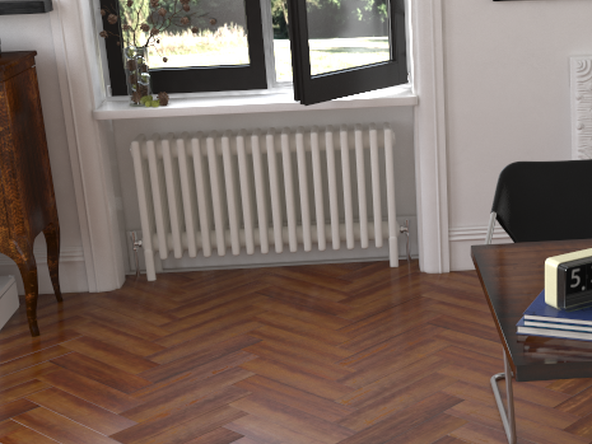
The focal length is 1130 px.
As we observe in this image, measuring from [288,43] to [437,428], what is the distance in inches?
208

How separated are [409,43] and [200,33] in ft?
3.39

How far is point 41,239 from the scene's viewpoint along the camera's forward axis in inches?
228

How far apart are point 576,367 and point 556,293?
23 cm

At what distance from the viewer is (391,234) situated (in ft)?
19.1

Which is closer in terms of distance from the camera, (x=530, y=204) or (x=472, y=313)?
(x=530, y=204)

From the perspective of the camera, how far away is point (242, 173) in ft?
18.9

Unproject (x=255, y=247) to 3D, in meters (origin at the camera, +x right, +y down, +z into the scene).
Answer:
(-0.21, 0.13, 5.95)

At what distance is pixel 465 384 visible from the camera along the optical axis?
4339 mm

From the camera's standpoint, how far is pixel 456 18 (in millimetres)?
5399

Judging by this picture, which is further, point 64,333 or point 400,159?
point 400,159

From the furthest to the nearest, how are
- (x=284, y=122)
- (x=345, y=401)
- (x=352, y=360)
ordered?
(x=284, y=122) → (x=352, y=360) → (x=345, y=401)

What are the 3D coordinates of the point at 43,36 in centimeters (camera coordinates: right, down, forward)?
(-116, -86, 552)

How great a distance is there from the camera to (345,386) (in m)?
4.42

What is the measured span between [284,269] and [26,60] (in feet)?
5.35

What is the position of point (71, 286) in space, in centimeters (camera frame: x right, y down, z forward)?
(-111, 33, 583)

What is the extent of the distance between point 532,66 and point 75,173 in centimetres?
227

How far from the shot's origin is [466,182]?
561 centimetres

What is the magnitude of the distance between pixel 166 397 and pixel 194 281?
57.3 inches

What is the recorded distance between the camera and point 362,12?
17.9 ft

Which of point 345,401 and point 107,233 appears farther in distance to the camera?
point 107,233

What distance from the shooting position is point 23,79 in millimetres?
5263

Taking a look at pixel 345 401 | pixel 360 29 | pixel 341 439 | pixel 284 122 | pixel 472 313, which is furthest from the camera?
pixel 284 122
